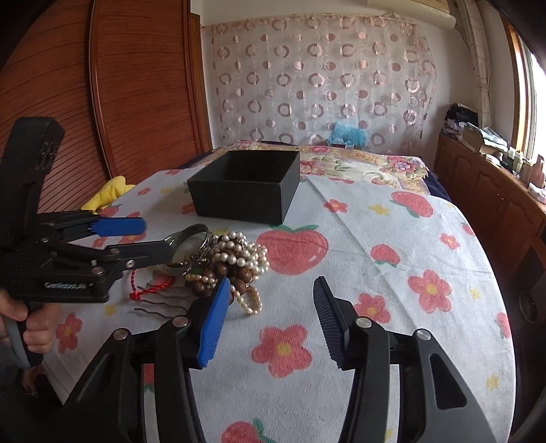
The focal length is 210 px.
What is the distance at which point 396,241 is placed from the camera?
0.719ft

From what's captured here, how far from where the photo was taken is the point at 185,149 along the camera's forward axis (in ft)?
3.95

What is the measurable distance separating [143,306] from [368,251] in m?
0.24

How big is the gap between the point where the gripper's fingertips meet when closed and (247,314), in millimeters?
54

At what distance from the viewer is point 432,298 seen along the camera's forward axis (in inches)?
5.97

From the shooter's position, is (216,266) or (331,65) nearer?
(216,266)

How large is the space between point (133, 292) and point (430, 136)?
93.16 inches

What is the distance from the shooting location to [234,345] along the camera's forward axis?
0.14 metres

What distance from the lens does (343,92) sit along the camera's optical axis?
1598 millimetres

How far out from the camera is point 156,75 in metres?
0.78

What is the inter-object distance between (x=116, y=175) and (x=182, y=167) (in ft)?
1.37

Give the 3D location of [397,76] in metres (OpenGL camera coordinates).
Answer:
(1.149, 1.405, -1.271)

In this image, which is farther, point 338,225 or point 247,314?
point 338,225

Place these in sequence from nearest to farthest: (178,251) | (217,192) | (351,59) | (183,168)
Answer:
1. (178,251)
2. (217,192)
3. (183,168)
4. (351,59)

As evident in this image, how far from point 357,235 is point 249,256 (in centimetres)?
13.0

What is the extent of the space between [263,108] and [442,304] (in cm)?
221.0

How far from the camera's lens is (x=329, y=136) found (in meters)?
1.90

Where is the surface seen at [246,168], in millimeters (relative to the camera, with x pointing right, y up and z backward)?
(-45, 105, -352)

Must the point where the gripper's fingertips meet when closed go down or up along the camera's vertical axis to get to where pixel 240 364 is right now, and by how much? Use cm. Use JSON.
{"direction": "down", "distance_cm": 6.2}

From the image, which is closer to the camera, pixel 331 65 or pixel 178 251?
pixel 178 251

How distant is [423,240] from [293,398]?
23.0 cm

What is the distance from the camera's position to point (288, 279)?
0.631 ft

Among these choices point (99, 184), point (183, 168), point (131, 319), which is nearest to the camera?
point (131, 319)

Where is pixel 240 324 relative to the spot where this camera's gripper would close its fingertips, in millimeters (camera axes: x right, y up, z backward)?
(-27, -40, -28)

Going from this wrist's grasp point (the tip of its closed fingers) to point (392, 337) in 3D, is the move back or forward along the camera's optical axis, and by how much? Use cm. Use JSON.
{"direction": "back", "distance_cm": 6.2}

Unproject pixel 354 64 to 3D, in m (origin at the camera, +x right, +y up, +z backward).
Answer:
(0.762, 1.519, -1.378)

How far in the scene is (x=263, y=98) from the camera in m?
1.84
